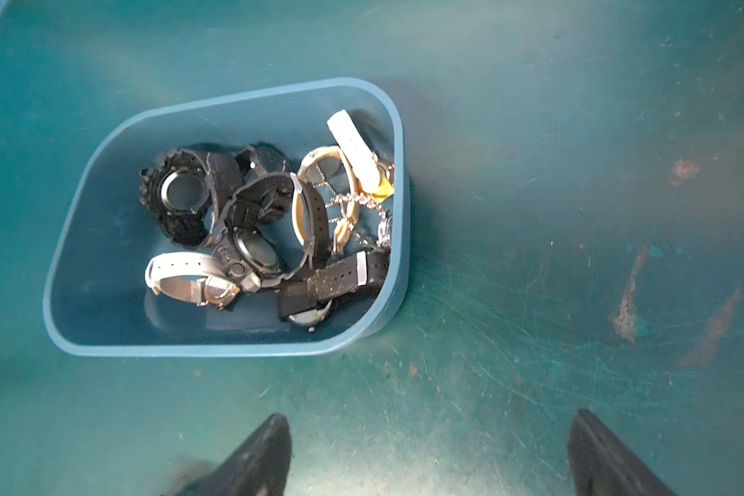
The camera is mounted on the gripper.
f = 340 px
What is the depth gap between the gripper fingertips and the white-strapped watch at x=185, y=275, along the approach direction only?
12.9 cm
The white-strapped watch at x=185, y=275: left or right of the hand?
left
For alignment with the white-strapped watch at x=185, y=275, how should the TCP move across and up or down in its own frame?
left: 15.4 cm and down: 2.6 cm
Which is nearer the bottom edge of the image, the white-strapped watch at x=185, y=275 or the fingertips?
the fingertips
